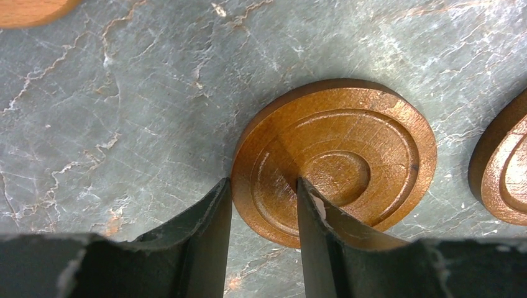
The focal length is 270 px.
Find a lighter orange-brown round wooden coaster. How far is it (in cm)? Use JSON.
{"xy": [341, 135], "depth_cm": 13.0}
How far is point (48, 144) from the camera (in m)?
0.14
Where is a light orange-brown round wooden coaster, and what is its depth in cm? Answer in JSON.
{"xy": [24, 13], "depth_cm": 9.7}
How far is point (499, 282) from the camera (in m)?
0.03
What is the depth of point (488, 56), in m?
0.12
